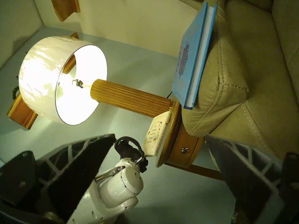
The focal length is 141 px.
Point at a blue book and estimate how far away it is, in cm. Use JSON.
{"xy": [192, 58], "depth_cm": 21.5}
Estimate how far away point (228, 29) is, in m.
0.236
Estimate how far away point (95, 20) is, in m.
1.347
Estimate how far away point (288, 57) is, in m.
0.213
